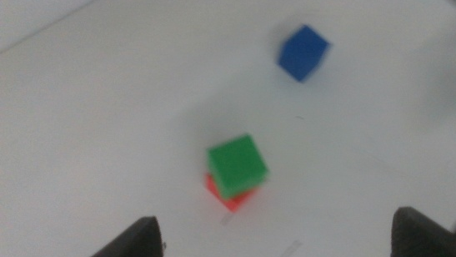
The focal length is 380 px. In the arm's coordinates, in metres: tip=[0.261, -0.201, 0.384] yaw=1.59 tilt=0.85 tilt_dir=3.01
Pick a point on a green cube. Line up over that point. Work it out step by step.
Green cube: pixel (236, 164)
Going straight down, the gripper lands: below the image
Error right in the image: about 0.003 m
Error up in the image: about 0.134 m
Image right, in the arm's axes = (cos(yaw), sin(yaw)) = (cos(1.59), sin(1.59)) = (-0.019, 1.000)
Image up, in the arm's axes = (-sin(yaw), cos(yaw)) = (-1.000, -0.019)
Move = error right * image right + error up * image up = 0.003 * (-0.019, 1.000) + 0.134 * (-1.000, -0.019) = (-0.134, 0.000) m
New position = tip + move = (0.261, -0.201) + (-0.134, 0.000) = (0.127, -0.201) m
Length of the move = sqrt((-0.134)^2 + 0.000^2) = 0.134 m
Already lined up (within 0.02 m)? 0.134 >= 0.02, so no
